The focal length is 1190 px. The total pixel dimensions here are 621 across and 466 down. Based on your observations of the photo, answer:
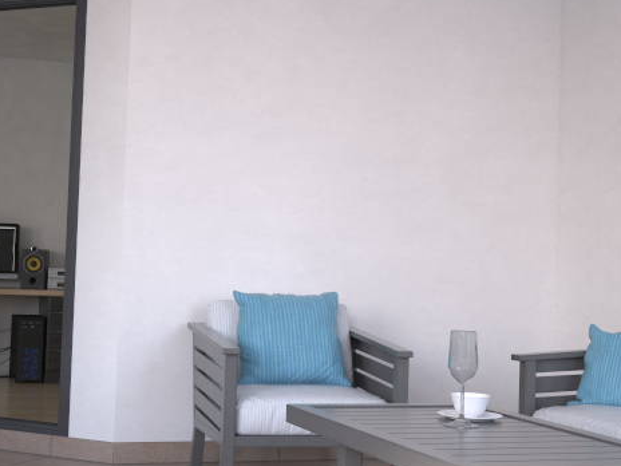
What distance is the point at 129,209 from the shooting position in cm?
541

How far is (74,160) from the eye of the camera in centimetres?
552

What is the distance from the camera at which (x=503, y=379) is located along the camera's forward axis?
6.10 metres

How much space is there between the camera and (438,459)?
2.95 meters

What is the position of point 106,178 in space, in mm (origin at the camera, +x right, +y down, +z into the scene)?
(-945, -251, 5448)

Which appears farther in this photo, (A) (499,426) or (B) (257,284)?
(B) (257,284)

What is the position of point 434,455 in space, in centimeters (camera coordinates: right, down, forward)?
(31, 55, 299)

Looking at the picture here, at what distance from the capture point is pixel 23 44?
933 cm

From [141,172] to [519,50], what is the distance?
6.91ft

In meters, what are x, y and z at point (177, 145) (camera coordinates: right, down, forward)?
(-0.62, -0.41, 5.50)

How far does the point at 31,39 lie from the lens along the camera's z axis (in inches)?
358

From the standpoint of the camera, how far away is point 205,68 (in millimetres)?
5554

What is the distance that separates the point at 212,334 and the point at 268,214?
0.80 meters

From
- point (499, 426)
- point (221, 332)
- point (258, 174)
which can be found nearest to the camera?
point (499, 426)

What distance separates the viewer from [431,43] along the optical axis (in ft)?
19.6

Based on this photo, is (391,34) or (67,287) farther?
(391,34)

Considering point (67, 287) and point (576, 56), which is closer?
point (67, 287)

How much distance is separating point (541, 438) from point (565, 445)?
0.39 feet

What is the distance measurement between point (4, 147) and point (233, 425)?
5.88 m

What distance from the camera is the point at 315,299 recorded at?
5320 mm

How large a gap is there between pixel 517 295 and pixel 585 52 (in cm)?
127

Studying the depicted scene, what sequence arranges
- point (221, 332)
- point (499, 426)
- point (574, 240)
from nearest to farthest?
point (499, 426) < point (221, 332) < point (574, 240)

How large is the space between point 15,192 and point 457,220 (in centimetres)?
511
